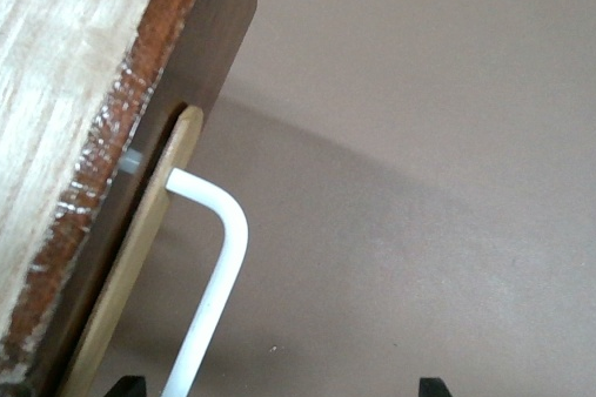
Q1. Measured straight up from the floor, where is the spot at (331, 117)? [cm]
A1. 0.0

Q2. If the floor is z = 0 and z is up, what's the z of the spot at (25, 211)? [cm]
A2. 10.4

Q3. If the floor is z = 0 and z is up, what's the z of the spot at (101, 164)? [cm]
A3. 17.6

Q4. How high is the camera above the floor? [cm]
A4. 28.5

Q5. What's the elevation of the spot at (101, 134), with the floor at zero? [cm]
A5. 17.6

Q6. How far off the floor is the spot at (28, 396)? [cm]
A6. 17.0

